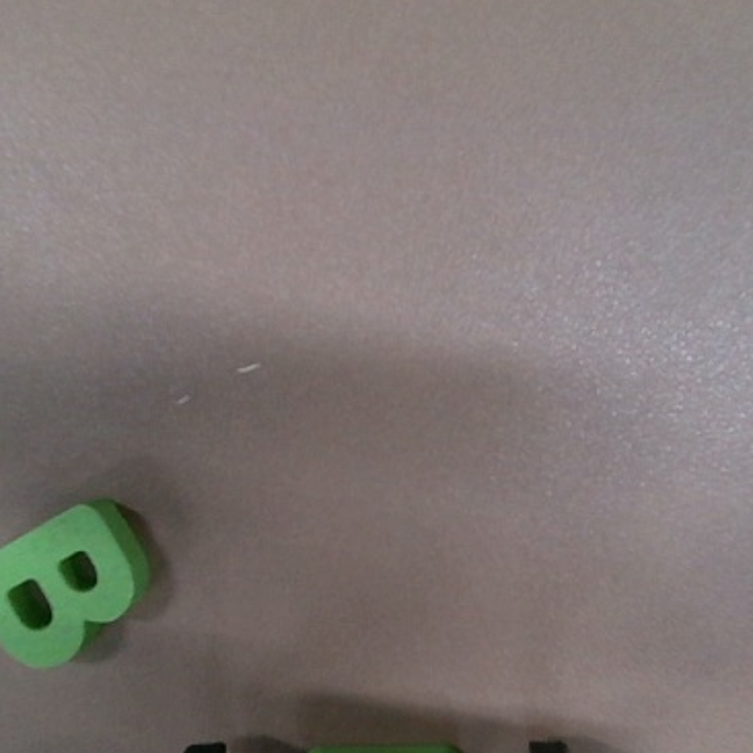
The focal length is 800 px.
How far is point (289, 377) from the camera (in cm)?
15.0
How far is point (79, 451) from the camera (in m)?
0.154
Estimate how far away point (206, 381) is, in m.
0.151
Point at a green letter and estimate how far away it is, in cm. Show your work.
Pixel: (64, 579)
Edges: (31, 531), (94, 635)
Apparent size = √((94 - 31)² + (635 - 531)²) = 122 px
Physical size ≈ 2.3 cm
Depth = focal length · physical size / apparent size = 800 · 2.3 / 122 = 15.1 cm
